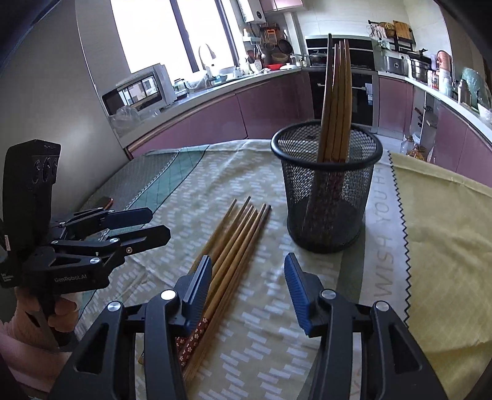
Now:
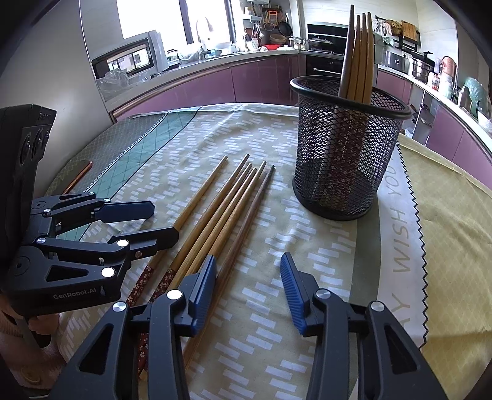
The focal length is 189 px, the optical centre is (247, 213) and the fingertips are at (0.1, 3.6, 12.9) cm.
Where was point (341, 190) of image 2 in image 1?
[325, 228]
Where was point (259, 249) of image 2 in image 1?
[256, 281]
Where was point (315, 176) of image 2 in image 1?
[302, 217]
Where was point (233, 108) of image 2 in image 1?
[237, 147]
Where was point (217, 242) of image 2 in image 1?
[223, 276]
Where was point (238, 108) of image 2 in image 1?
[241, 146]
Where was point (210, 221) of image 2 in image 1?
[218, 259]
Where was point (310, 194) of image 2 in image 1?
[299, 232]
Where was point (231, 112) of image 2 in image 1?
[235, 151]
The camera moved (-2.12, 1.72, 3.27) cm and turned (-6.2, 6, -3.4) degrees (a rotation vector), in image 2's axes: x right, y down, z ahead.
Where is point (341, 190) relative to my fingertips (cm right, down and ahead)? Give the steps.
In image 1: (325, 228)
Lens distortion: too large to triangulate
Depth ≈ 12.3 cm
Right of the camera ≈ 6.8 cm
Down from the camera ≈ -1.6 cm
Offset = (right, down, depth) − fingertips = (6.8, -1.6, 12.3) − (0.1, 3.6, 12.9) = (6.7, -5.2, -0.6) cm
Is that point where the fingertips would close? no
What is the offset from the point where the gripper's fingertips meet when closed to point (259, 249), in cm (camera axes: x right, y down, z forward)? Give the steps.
In image 1: (256, 281)
Lens distortion: small
Corrected for the turn = (256, 281) rotated by (6.2, -6, 3.4) degrees = (233, 259)
Parallax in x = 233 − 259 = -26 px
Pixels from centre = 233 − 247 = -14 px
Depth = (focal length × move right − pixels from centre × move ahead) / parallax = (189 × (-2.12) − (-14) × 3.27) / (-26) = (-400.68 − (-45.78)) / (-26) = -354.9 / (-26) = 13.6 cm
Right of the camera = (x − centre x) × depth / focal length = (259 − 247) × 13.6 / 189 = 0.9 cm
Down from the camera = (y − centre y) × depth / focal length = (249 − 213) × 13.6 / 189 = 2.6 cm
Offset = (right, down, depth) − fingertips = (0.9, 2.6, 13.6) − (0.1, 3.6, 12.9) = (0.8, -1.0, 0.7) cm
Is that point where the fingertips would close? maybe
